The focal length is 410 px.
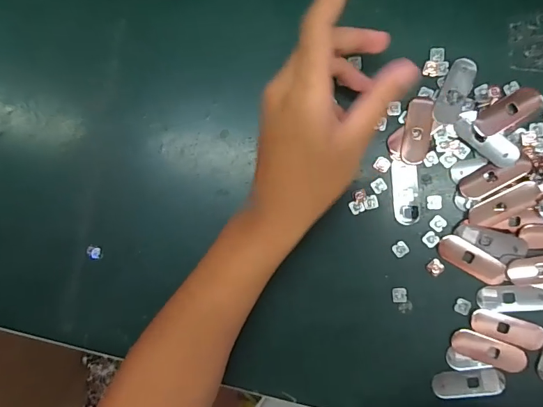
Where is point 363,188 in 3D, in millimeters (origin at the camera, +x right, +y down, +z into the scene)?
(69, -12, 300)

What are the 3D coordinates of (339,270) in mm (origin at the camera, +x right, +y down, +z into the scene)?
(52, 51, 310)

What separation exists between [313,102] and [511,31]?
0.179 metres

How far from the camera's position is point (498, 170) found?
28.4cm

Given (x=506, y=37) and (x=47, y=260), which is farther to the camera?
(x=47, y=260)

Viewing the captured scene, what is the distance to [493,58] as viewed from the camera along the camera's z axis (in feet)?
0.941

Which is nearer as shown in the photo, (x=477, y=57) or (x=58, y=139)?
(x=477, y=57)

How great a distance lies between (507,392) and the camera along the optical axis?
289 mm

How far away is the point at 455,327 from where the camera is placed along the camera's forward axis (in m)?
0.294

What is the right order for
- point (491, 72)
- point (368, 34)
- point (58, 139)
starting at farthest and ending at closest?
1. point (58, 139)
2. point (491, 72)
3. point (368, 34)

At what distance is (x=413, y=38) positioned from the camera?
0.294 m

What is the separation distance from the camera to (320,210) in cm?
24.9

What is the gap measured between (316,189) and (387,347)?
144mm

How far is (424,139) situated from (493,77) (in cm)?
6.5

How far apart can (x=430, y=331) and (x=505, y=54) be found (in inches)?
8.20

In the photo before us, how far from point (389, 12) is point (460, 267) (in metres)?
0.195

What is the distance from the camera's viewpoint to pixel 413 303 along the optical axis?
0.982 ft

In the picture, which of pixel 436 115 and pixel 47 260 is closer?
pixel 436 115

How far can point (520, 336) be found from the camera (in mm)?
287

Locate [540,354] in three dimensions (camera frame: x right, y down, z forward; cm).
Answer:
(19.1, 10.6, 28.7)

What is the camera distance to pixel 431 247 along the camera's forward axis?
295mm

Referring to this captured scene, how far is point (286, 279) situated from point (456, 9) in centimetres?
23.7

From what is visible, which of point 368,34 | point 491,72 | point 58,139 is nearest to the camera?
point 368,34
